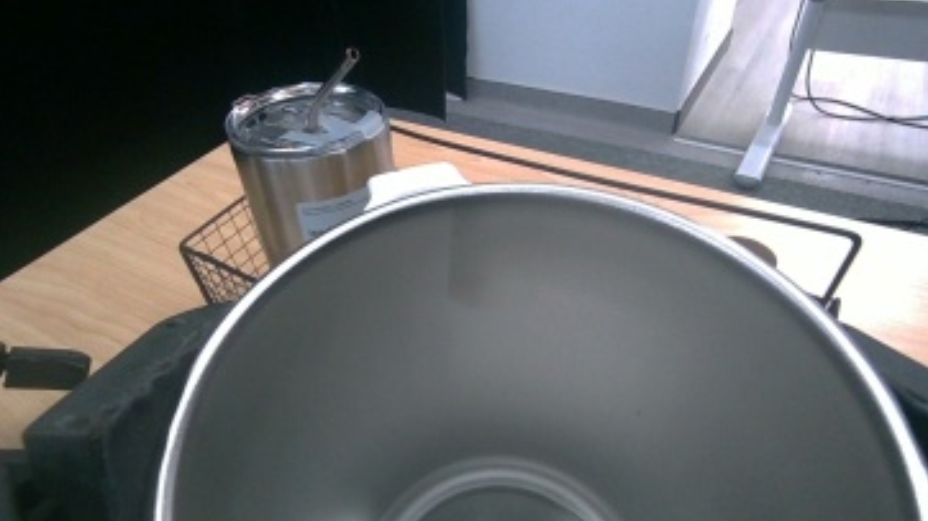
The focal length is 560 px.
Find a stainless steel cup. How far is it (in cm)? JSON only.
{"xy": [308, 165], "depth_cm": 27.6}
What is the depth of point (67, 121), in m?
1.074
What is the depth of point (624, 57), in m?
1.801
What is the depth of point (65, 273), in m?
0.496
